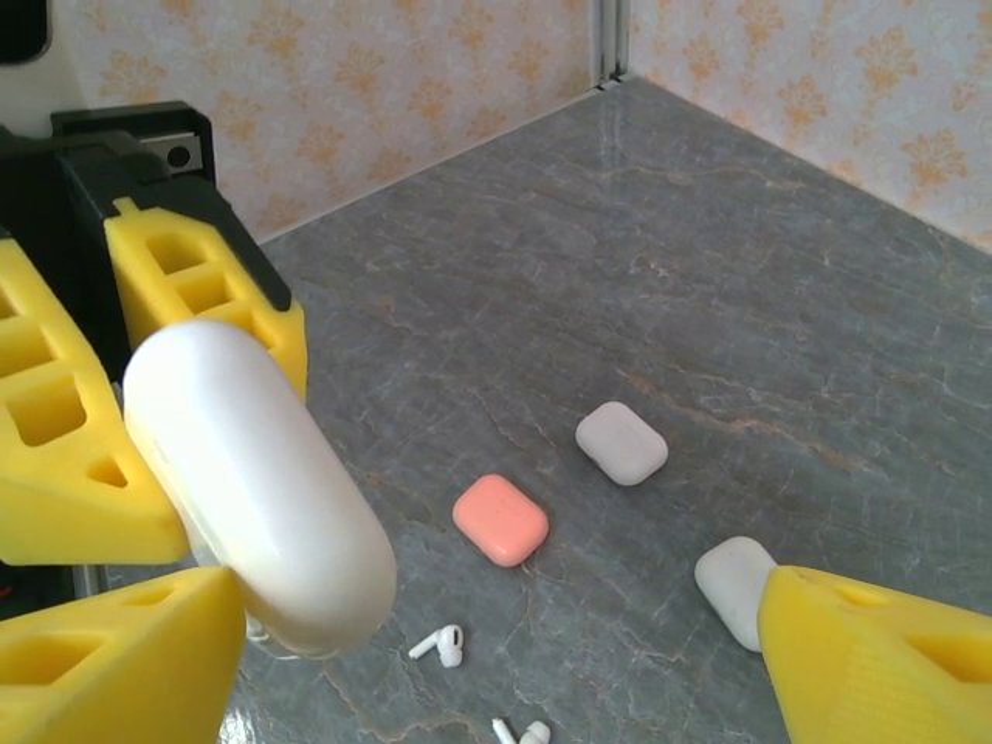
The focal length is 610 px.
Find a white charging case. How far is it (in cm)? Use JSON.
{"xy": [267, 499], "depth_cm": 8.9}
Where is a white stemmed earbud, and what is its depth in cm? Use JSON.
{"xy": [450, 639], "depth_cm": 34.4}
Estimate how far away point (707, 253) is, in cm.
53.8
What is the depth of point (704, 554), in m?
0.37
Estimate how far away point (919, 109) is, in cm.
51.4
